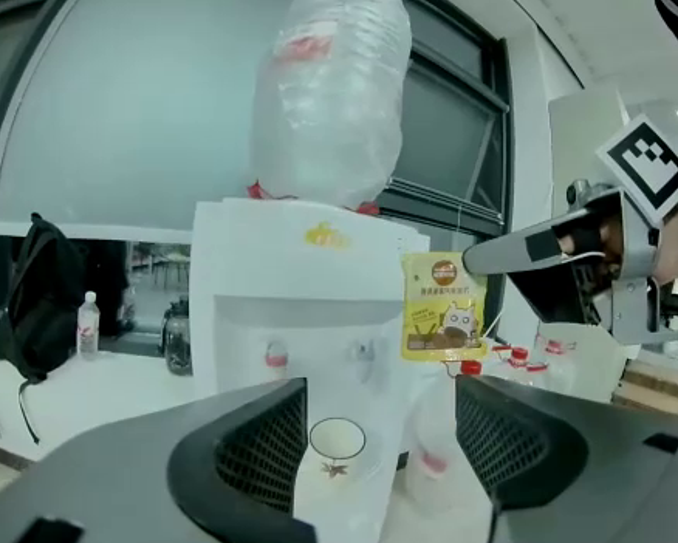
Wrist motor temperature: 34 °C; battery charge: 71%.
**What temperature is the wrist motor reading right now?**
The wrist motor is reading 34 °C.

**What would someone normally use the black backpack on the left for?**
It is used for carrying belongings on your back.

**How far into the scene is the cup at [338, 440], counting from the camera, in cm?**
approx. 30.1 cm

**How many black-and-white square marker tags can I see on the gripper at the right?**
Just one.

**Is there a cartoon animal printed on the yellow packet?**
Yes, there is.

